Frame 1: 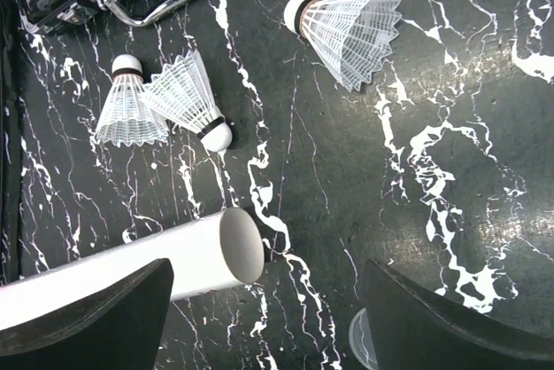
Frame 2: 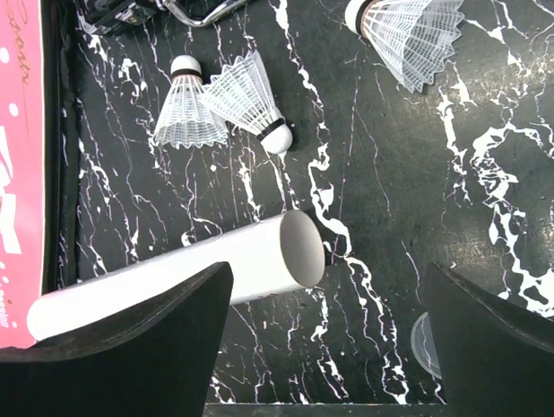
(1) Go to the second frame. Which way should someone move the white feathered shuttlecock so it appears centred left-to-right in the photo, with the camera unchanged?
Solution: Right
